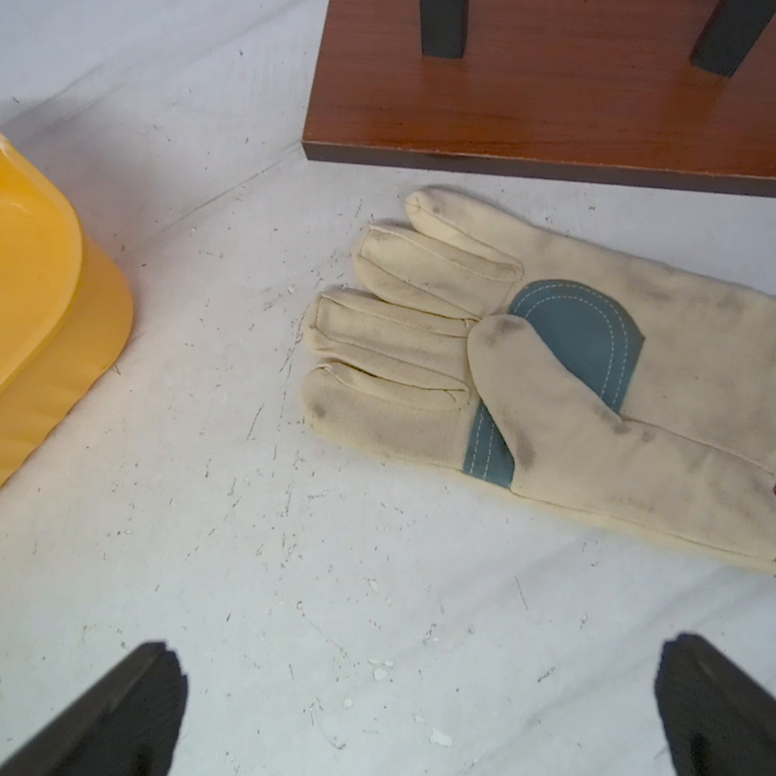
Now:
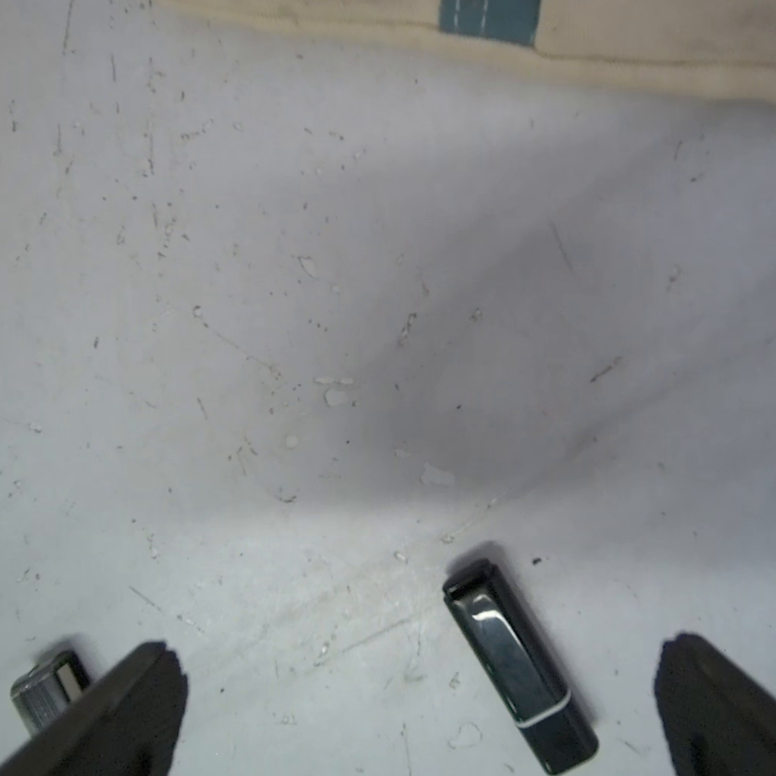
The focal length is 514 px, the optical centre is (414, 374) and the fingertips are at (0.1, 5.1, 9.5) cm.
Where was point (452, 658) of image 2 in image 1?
out of view
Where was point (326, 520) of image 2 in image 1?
[364, 765]
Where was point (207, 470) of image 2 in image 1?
[287, 718]
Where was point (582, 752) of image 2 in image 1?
out of view
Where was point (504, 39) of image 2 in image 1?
[495, 483]
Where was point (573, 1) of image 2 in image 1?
[530, 476]
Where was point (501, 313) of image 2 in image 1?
[486, 630]
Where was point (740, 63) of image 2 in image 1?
[610, 516]
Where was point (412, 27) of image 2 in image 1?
[448, 468]
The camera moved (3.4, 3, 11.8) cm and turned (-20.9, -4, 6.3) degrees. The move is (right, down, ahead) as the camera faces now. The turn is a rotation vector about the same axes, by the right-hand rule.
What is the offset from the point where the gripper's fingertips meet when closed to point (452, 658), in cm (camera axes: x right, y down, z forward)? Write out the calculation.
Same point in image 1: out of view, so can't triangulate
Estimated depth ≈ 15.0 cm
Right of the camera ≈ 1.1 cm
Down from the camera ≈ 7.7 cm
From the fingertips = (right, down, depth) - fingertips = (1.1, 7.7, 15.0) - (0.1, 5.1, 9.5) = (1.0, 2.6, 5.5) cm
Between the fingers? no
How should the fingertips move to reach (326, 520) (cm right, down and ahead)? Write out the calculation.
Same point in image 1: (364, 765)
Lens distortion: small
Without the rotation = (364, 765) rotated by (20.9, 4, -6.3) degrees = (432, 525)
Shift in x = 432 - 326 = 106 px
Pixels from centre = 432 - 414 = 18 px
Depth = (focal length * move right - pixels from centre * move ahead) / shift = (514 * 3.4 - 18 * 11.8) / 106 = (1747.6 - 212.4) / 106 = 1535.2 / 106 = 14.5 cm
Right of the camera ≈ -2.5 cm
Down from the camera ≈ 3.8 cm
From the fingertips = (right, down, depth) - fingertips = (-2.5, 3.8, 14.5) - (0.1, 5.1, 9.5) = (-2.6, -1.3, 5.0) cm
Between the fingers? no
